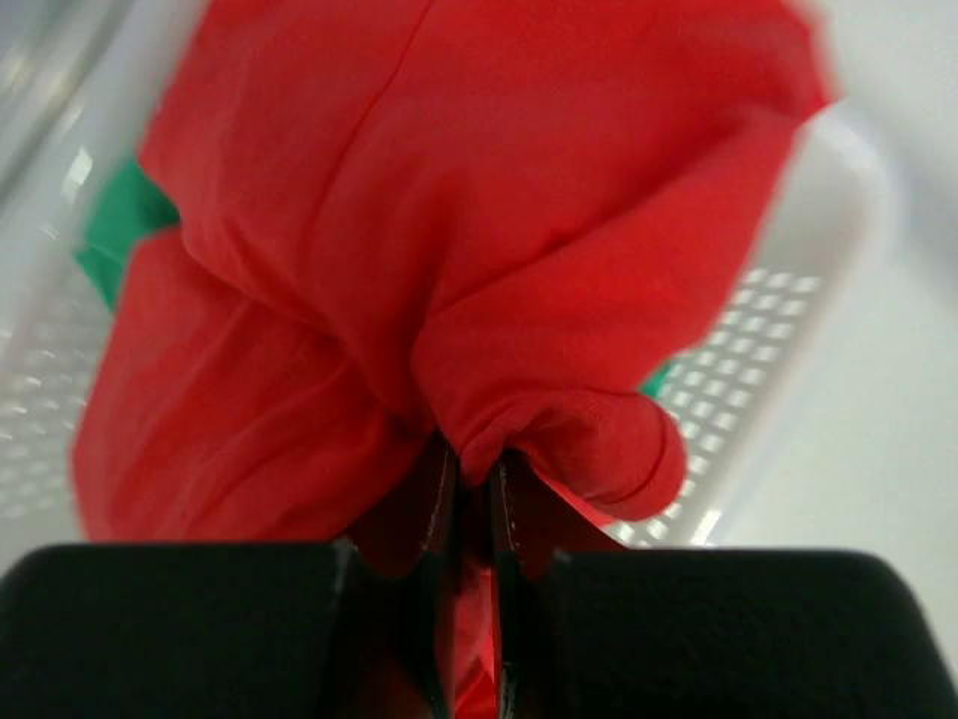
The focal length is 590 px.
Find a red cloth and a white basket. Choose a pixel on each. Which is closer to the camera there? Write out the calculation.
Red cloth: pixel (464, 213), depth ≈ 12.6 cm
White basket: pixel (734, 393), depth ≈ 23.7 cm
Compare the depths: 12.6 < 23.7
Closer to the camera: red cloth
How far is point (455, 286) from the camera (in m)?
0.127
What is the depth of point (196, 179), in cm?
14.2
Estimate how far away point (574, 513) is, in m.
0.089
